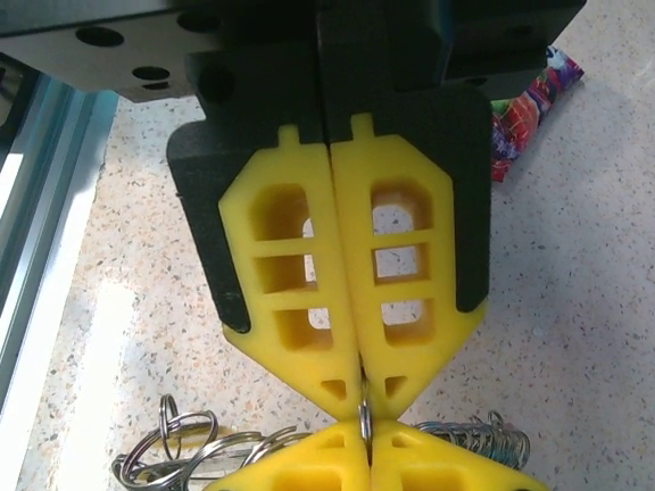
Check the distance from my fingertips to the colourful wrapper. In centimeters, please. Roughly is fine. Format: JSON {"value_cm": 30}
